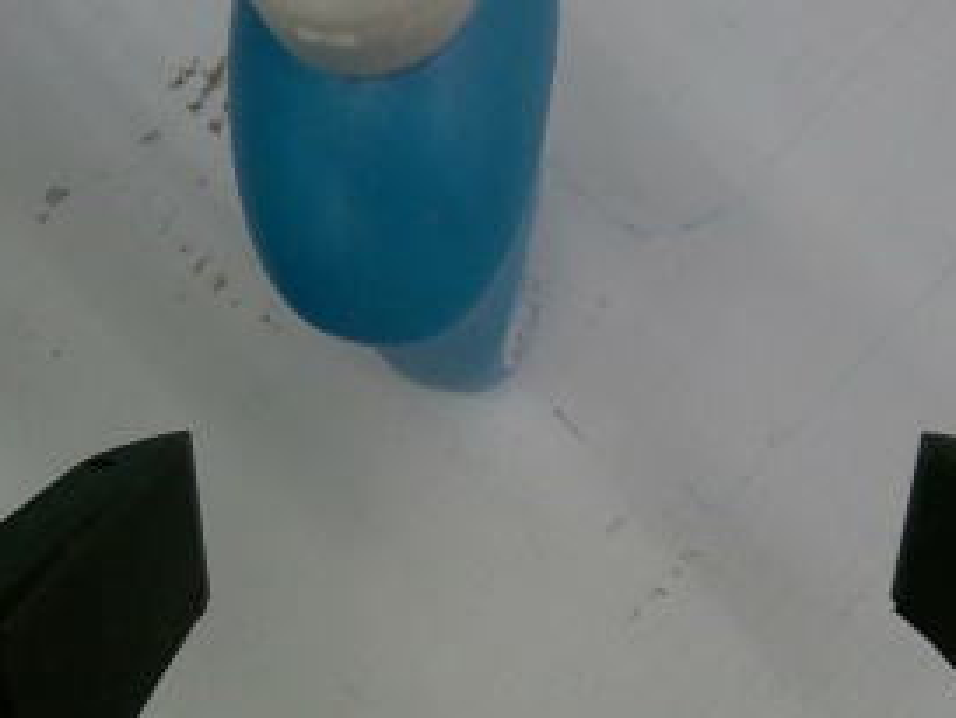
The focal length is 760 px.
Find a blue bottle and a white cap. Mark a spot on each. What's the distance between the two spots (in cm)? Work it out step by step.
Blue bottle: pixel (390, 103), depth ≈ 10.7 cm
White cap: pixel (358, 36), depth ≈ 9.6 cm
Difference in the image plane ≈ 0.5 cm
Depth difference = 10.7 − 9.6 = 1.1 cm
Total distance = √(difference in the image plane² + depth difference²) = √(0.5² + 1.1²) = 1.2 cm
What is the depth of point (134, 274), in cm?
29.0
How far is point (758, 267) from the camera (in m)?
0.271
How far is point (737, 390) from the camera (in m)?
0.270
